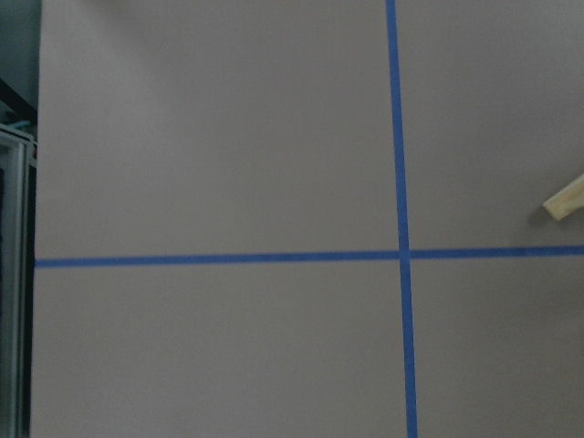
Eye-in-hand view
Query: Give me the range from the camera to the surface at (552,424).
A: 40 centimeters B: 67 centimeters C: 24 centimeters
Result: A
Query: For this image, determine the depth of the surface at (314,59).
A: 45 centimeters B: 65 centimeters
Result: A
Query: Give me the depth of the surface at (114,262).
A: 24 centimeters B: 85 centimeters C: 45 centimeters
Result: C
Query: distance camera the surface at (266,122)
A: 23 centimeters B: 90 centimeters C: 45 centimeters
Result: C
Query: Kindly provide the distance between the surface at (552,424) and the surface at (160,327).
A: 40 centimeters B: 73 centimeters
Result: A
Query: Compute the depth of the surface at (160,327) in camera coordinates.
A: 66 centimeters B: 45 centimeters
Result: B
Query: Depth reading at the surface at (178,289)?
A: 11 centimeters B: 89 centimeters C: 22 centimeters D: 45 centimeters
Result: D
